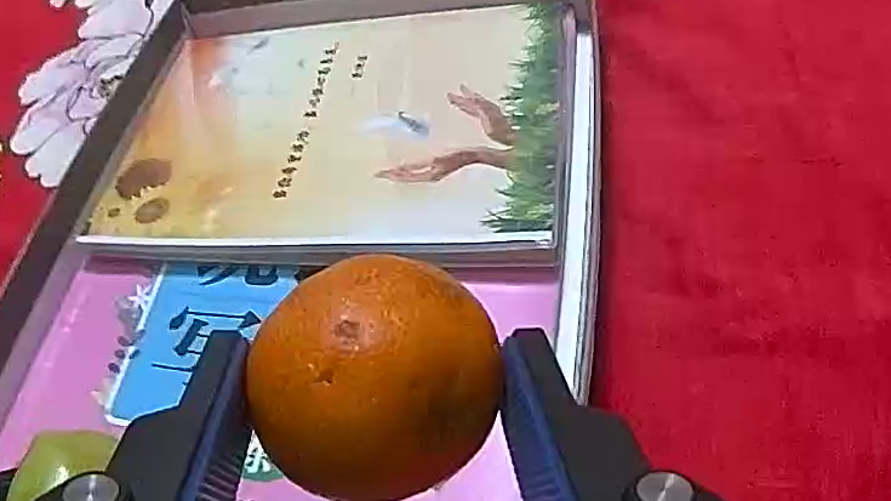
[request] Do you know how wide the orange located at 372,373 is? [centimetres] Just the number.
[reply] 4.0
